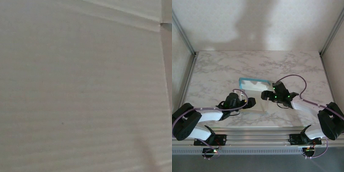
<question>is the spot at pixel (159,65) more distant from the lens than the ribbed white base panel located at (19,121)</question>
<answer>yes</answer>
<question>is the spot at pixel (134,171) more distant from the lens than the spot at pixel (162,94)</question>
<answer>no</answer>
<question>is the spot at pixel (25,60) more distant from the lens than the spot at pixel (130,43)</question>
<answer>no</answer>
